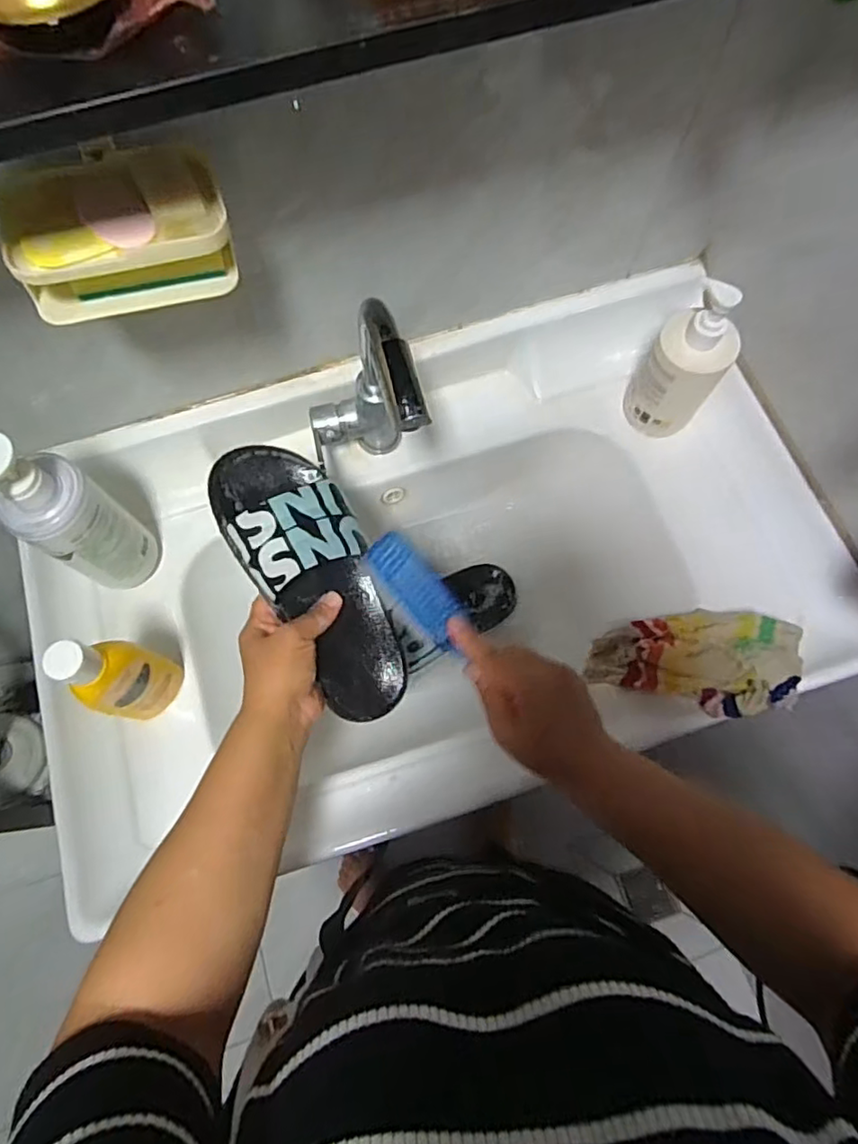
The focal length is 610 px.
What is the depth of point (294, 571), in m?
0.455
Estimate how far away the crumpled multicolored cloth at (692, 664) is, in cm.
60.3
